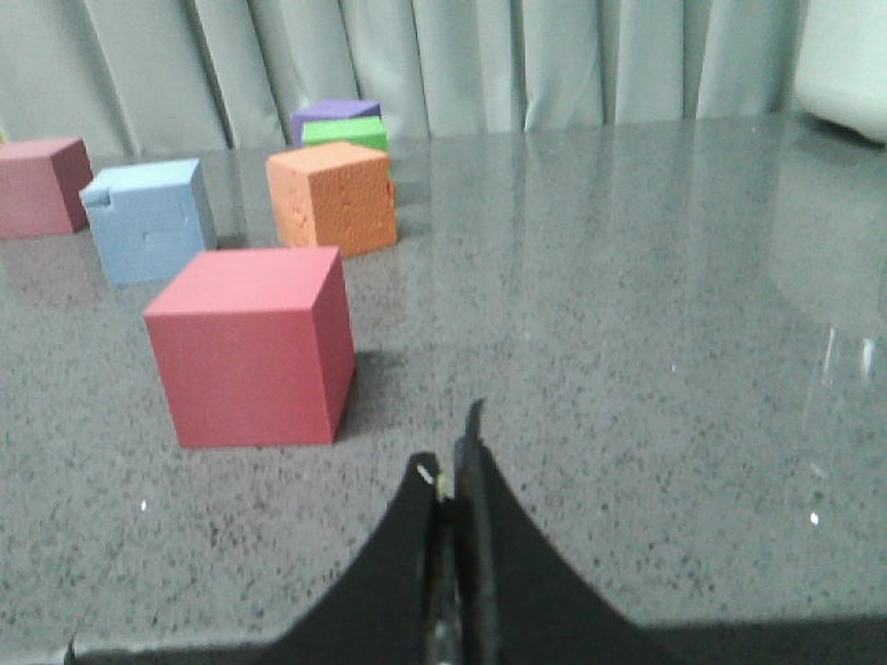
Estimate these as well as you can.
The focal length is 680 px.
[request] If I exchange the positions of the smooth block near [251, 329] and the pink cube near [45, 173], which way does the smooth block near [251, 329] travel in this photo, right or left?
[reply] Left.
[request] If things can only be pushed rightward in the camera's view, which of the purple cube near [330, 110] or the pink cube near [45, 173] should be pushed to widen the gap between them?
[reply] The purple cube.
[request] With y measured upward from the image's bottom edge, is the y of the smooth block near [251, 329] greater than the y of the pink cube near [45, 173]?
[reply] No.
[request] If this picture were rotated 90 degrees counterclockwise, which of the pink cube near [45, 173] or the smooth block near [251, 329] would be further left?
[reply] The pink cube.
[request] If the camera focused exactly on the smooth block near [251, 329], would the purple cube near [330, 110] be blurred because it lies behind the focus or in front of the focus?
[reply] Behind the focus.
